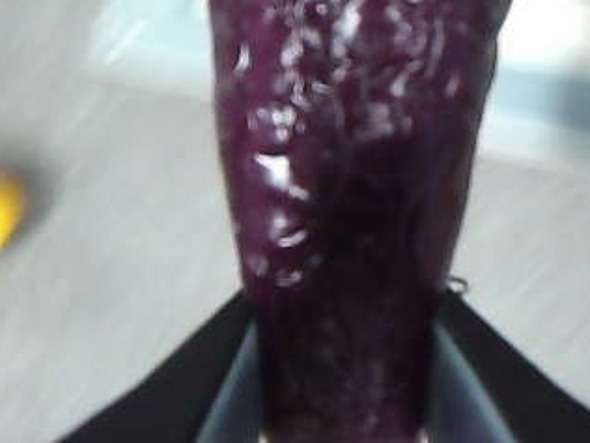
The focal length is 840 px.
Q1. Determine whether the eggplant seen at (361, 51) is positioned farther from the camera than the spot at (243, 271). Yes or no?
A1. no

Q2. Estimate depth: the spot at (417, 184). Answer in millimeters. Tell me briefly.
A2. Approximately 101 mm.

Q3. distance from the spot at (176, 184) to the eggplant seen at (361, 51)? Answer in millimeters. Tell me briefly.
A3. About 217 mm.

